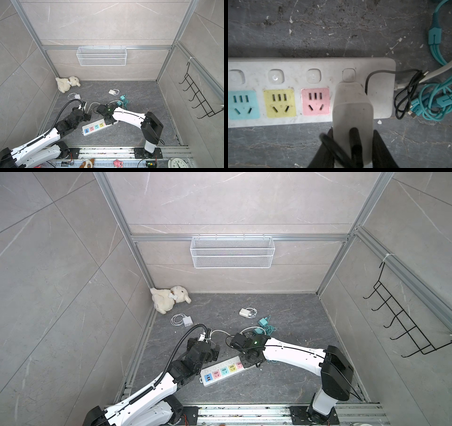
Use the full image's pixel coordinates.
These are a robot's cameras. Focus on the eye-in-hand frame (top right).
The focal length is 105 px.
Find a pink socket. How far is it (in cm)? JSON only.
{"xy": [315, 101], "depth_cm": 13.1}
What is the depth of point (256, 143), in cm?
16.6
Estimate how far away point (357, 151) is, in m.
0.065
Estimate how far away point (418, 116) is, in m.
0.187
